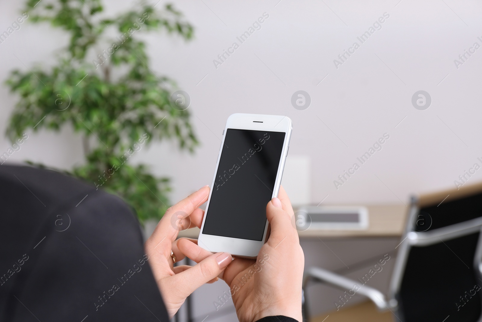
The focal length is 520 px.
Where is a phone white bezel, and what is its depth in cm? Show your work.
Pixel: (260, 126)
Opposite edges: (228, 252), (265, 116)
Apparent size = sqrt((265 - 228)**2 + (252 - 116)**2) = 141 px
Actual size ~ 13.3 cm
Distance = focal length * actual size / apparent size = 520 * 13.3 / 141 = 49.0 cm
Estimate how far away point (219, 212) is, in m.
0.50
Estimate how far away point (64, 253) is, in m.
0.27
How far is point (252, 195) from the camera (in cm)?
48.8
